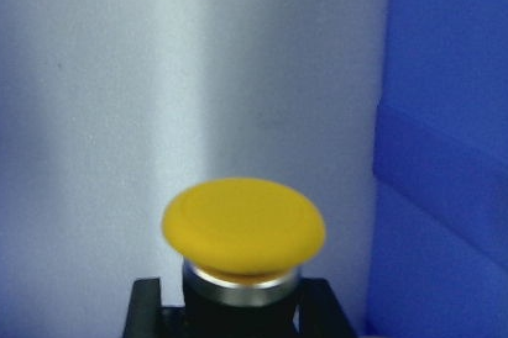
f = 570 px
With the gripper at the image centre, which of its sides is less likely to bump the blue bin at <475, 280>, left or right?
left

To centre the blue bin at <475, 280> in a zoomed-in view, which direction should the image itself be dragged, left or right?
left

